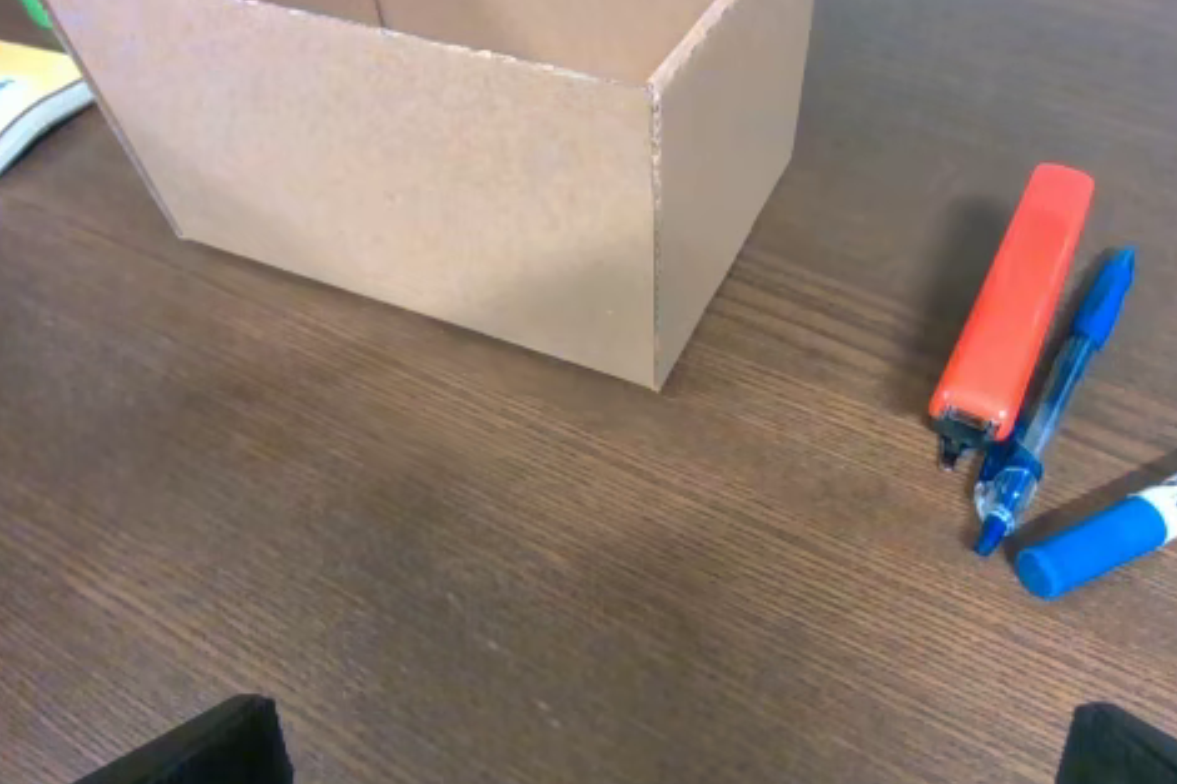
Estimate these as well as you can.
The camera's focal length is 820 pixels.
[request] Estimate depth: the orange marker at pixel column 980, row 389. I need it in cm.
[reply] 22.2
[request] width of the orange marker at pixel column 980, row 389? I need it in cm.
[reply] 2.1
